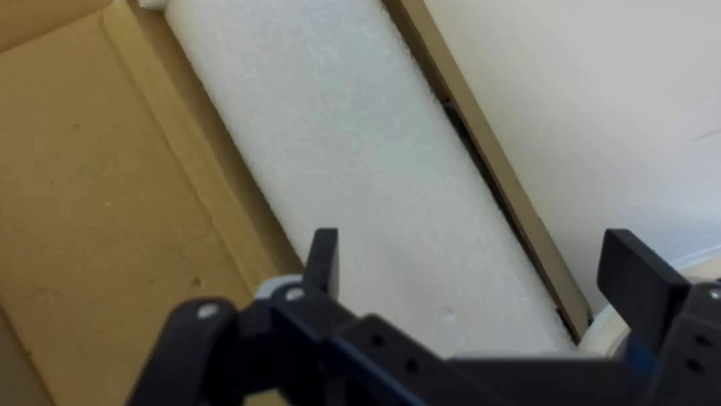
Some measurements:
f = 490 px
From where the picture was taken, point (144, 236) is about 0.25 meters away.
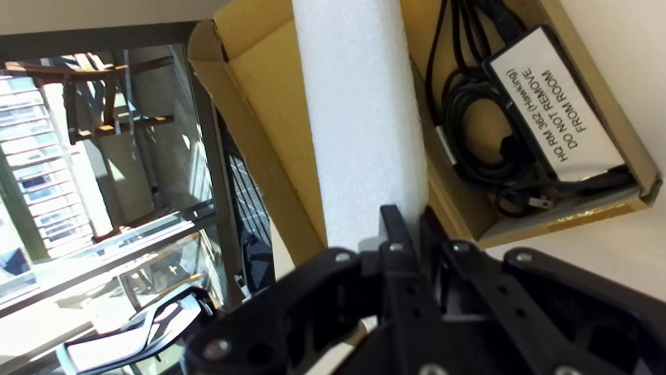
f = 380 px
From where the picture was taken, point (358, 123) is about 0.18 meters away.
